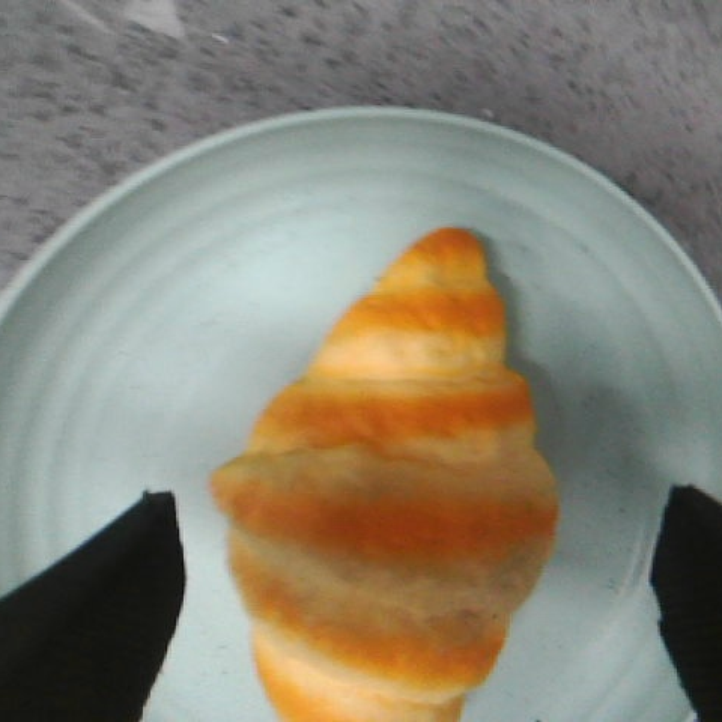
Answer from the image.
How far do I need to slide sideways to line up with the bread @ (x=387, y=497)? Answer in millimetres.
12 millimetres to the left
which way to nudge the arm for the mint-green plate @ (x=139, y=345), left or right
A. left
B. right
A.
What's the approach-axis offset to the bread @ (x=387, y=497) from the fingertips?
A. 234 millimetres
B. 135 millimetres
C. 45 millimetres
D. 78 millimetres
C.
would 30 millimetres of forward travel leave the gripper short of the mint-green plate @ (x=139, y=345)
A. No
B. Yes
B.
